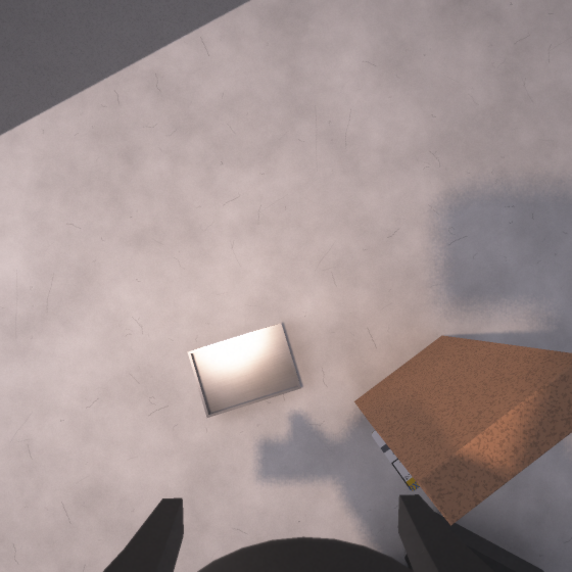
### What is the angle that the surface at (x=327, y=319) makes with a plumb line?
90°

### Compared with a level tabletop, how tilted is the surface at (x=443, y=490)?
0°

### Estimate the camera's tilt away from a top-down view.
3°

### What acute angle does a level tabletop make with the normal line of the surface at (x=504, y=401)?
0°

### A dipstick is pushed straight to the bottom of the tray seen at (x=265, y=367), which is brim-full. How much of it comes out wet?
8 mm

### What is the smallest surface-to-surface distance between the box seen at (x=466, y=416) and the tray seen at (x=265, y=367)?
42 mm

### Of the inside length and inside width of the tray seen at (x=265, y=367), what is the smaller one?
48 mm

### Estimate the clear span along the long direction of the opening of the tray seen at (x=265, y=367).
70 mm

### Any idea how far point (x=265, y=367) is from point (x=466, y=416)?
181 mm

